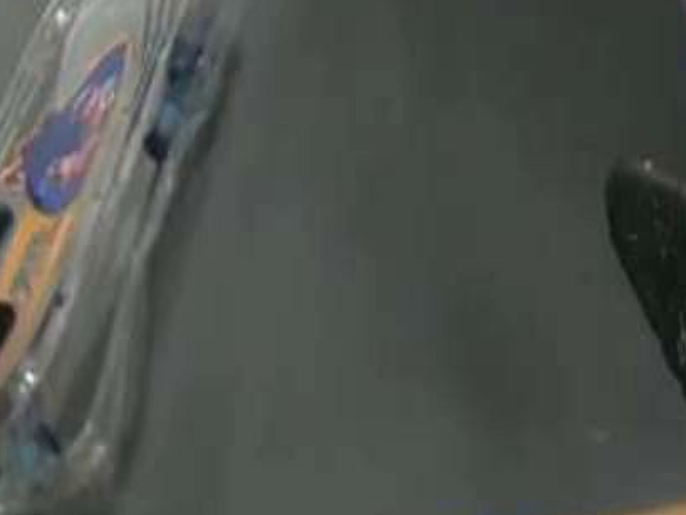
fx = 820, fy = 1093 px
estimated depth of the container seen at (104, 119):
29.9 cm
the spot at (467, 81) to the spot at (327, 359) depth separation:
5.0 cm
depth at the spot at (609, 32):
28.9 cm
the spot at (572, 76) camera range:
28.4 cm
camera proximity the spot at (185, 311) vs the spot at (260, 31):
the spot at (185, 311)
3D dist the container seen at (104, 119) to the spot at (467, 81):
13.4 cm
